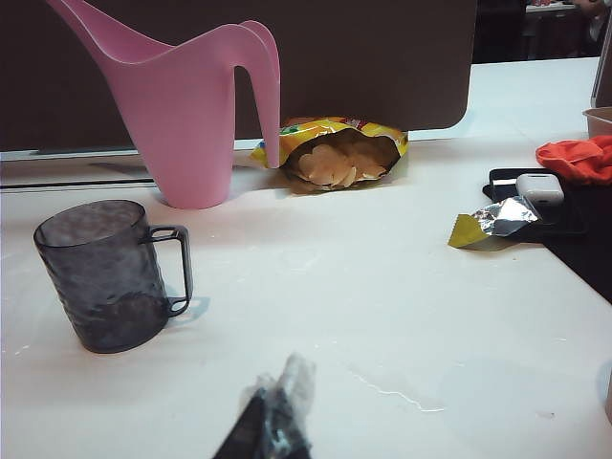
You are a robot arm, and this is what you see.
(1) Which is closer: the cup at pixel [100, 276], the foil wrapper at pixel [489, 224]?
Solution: cup
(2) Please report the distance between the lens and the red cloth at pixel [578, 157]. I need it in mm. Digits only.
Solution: 541
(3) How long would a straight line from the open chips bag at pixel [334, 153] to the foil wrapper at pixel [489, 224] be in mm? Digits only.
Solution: 255
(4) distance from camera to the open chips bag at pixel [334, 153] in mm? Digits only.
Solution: 613
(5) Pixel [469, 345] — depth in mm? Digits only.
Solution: 319
